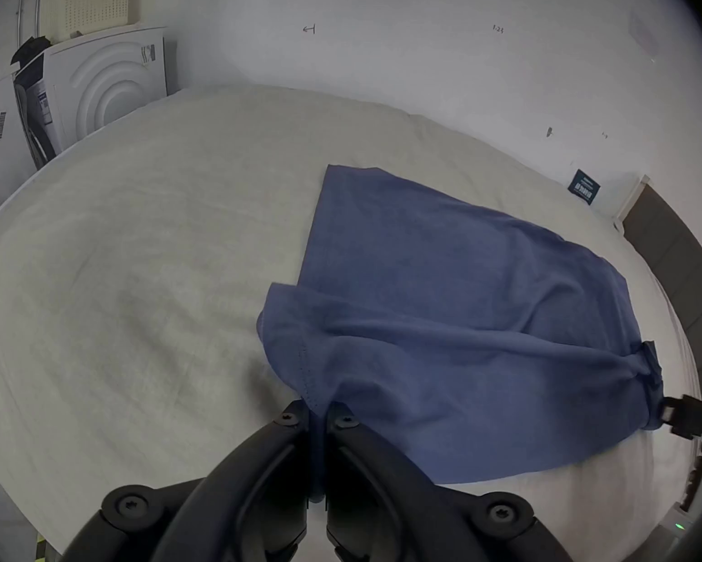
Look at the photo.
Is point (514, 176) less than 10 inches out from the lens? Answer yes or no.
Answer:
No
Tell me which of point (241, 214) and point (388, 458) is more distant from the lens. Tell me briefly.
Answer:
It would be point (241, 214).
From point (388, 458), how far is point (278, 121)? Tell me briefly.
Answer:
It's about 22.1 inches.
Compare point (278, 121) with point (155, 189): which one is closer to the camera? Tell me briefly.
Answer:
Point (155, 189) is nearer.
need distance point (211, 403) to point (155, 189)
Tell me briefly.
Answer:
I get 10.9 inches.
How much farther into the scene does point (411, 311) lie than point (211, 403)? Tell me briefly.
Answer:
My estimate is 2.9 inches.
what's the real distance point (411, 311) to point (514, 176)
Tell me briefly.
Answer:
Approximately 24.7 inches.
